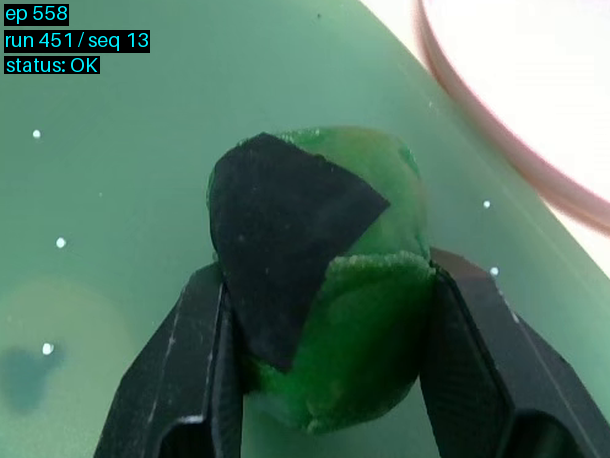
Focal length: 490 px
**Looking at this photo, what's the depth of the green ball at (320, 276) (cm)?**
Approximately 6.6 cm

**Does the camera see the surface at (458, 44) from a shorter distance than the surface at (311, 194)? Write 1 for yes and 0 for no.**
0

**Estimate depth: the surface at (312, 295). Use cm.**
Approximately 6.7 cm

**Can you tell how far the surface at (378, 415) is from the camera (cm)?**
Approximately 7.9 cm

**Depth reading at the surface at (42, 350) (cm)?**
Approximately 11.1 cm

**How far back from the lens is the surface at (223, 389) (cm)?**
Approximately 6.2 cm

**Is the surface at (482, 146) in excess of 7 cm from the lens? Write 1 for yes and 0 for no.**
1

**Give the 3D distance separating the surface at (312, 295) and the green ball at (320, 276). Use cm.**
Approximately 0.3 cm

